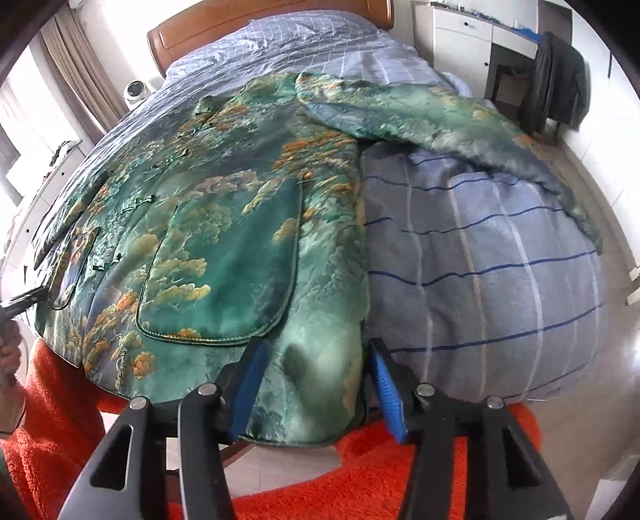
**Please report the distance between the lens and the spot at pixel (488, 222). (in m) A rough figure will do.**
It's roughly 0.17 metres from the lens.

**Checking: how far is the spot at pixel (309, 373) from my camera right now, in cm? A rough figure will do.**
The spot at pixel (309, 373) sits about 11 centimetres away.

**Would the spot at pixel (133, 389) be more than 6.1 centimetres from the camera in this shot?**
yep

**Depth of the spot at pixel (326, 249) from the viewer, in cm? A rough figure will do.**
About 15 centimetres.

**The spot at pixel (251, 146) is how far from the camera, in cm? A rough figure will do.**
26 centimetres.

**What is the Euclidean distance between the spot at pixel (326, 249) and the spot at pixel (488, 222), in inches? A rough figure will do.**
Straight line: 6 inches.

